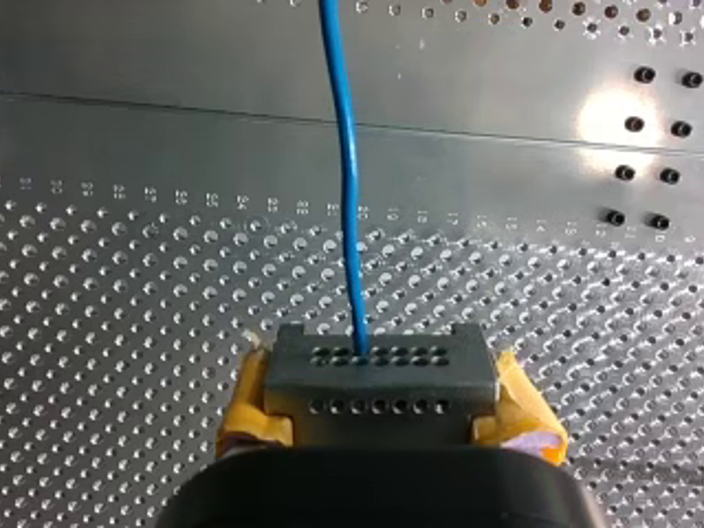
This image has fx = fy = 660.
Q1. which one is more distant pixel (119,117) or pixel (80,467)
a. pixel (119,117)
b. pixel (80,467)
A1. b

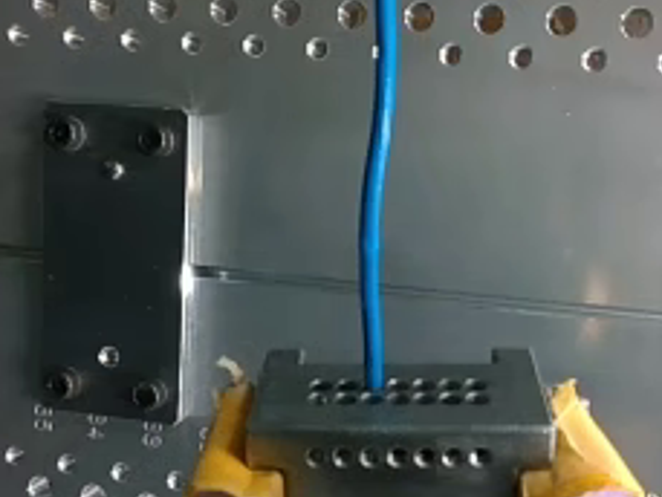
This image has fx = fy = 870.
Q2. which one is more distant pixel (160,400) or pixel (637,53)
a. pixel (160,400)
b. pixel (637,53)
A2. a

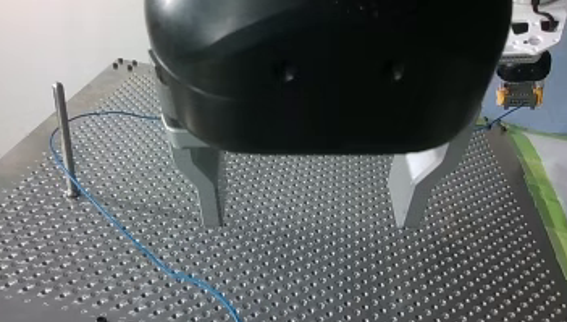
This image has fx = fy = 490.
Q3. which one is more distant pixel (546,196) or pixel (49,62)
a. pixel (49,62)
b. pixel (546,196)
A3. a

